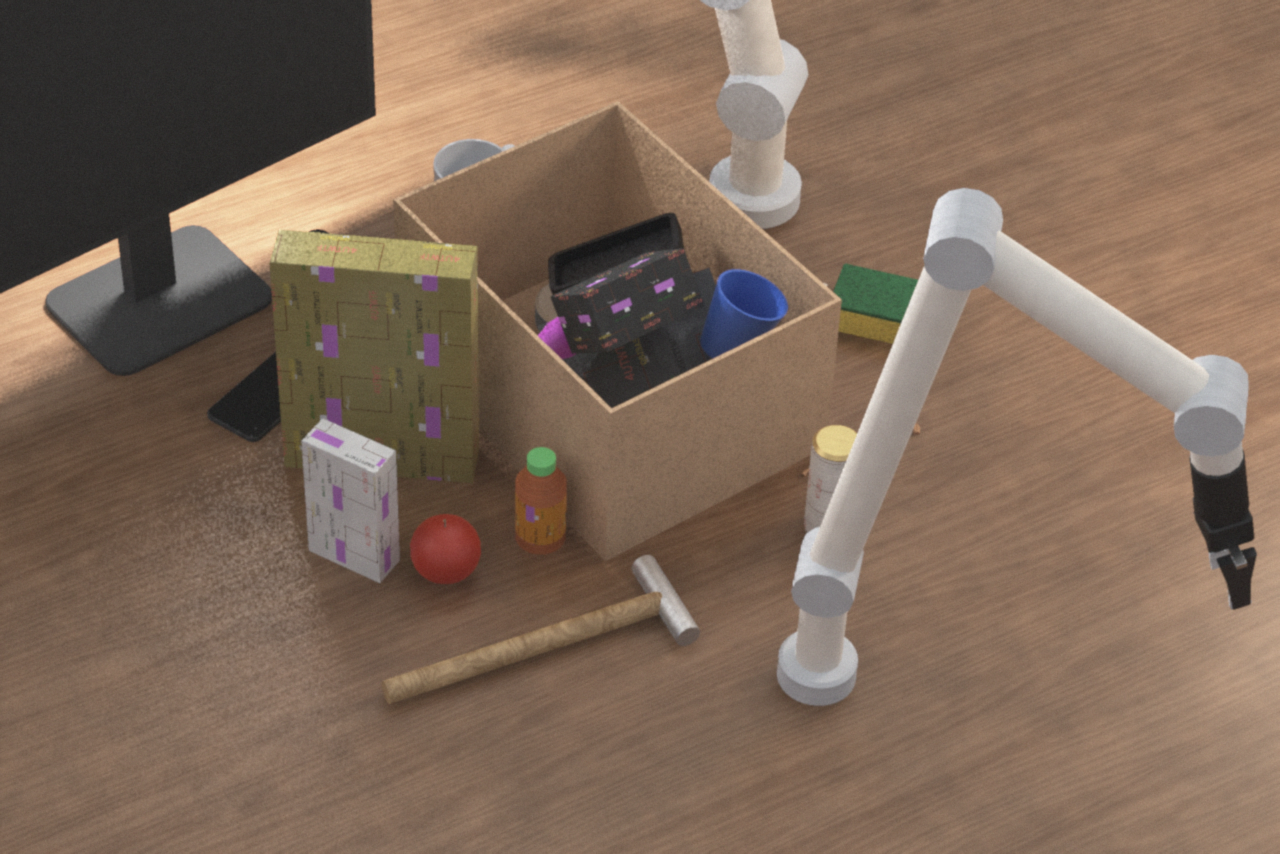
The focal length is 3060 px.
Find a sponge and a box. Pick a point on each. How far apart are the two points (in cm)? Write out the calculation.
Sponge: at (872, 302), depth ≈ 348.6 cm
Box: at (379, 346), depth ≈ 318.7 cm
Offset in the image plane ≈ 53.9 cm
Depth offset = 348.6 - 318.7 = 29.9 cm
Total distance = sqrt(offset in the image plane^2 + depth offset^2) = sqrt(53.9^2 + 29.9^2) = 61.6 cm
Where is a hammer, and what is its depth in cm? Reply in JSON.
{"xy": [557, 635], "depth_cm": 313.8}
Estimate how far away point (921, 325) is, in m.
2.75
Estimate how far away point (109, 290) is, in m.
3.50
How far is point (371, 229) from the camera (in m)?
3.61
